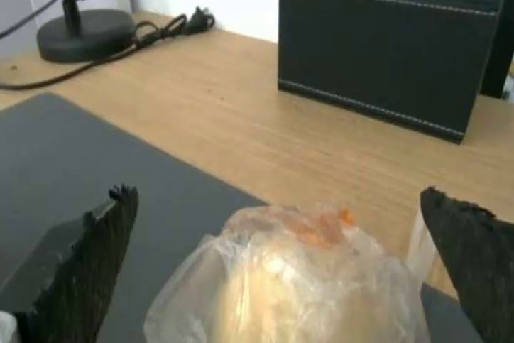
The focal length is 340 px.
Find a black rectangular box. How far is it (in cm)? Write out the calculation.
Location: (393, 42)
Edge pixels: (278, 2), (488, 60)
Size in the image = sqrt((488 - 278)**2 + (60 - 2)**2) = 218 px
Actual size ~ 20.2 cm
Distance from the camera = focal length * actual size / size in the image = 340 * 20.2 / 218 = 31.5 cm
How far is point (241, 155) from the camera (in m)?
0.302
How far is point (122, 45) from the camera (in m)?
0.510
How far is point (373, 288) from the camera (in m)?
0.131
